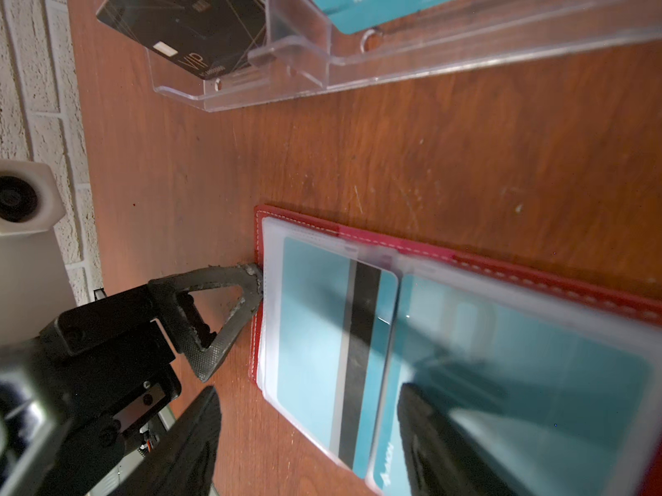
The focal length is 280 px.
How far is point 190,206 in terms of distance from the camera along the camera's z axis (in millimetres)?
204

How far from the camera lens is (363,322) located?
0.107 metres

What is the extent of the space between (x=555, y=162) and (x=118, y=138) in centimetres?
38.1

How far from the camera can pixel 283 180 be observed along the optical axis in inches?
5.29

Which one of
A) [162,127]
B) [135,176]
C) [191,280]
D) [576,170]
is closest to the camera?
[576,170]

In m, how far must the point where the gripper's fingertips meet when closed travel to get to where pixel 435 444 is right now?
0.040

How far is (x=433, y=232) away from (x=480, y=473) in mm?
58

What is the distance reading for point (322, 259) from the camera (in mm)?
115

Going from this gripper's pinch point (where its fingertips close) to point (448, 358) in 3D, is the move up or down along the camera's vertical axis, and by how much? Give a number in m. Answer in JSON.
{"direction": "up", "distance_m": 0.017}

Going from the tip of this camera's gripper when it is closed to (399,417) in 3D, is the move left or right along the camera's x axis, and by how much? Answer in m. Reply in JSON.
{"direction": "right", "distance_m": 0.033}

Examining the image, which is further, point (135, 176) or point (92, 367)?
point (135, 176)

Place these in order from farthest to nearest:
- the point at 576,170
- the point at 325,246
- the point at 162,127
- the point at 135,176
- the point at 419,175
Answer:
the point at 135,176 > the point at 162,127 > the point at 325,246 > the point at 419,175 > the point at 576,170

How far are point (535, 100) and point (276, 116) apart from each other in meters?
0.099

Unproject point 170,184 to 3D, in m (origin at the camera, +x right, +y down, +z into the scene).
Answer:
(-0.135, -0.050, 0.223)

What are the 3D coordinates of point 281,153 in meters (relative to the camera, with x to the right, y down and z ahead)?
(-0.024, -0.043, 0.132)

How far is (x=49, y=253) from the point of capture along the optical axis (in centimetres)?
12.7

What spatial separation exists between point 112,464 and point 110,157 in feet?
1.129

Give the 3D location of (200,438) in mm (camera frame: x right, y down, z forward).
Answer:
(-35, 48, 73)

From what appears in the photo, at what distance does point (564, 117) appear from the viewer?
0.070 m

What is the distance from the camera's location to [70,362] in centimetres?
12.0

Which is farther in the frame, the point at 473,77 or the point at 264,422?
the point at 264,422

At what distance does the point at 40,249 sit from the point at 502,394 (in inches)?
7.71

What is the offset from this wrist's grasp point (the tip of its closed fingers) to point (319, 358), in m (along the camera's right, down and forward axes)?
(0.003, -0.002, 0.030)

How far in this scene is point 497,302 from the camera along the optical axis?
7.8 cm

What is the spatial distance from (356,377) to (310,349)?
0.083ft

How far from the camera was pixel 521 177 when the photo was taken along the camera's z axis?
0.077 metres
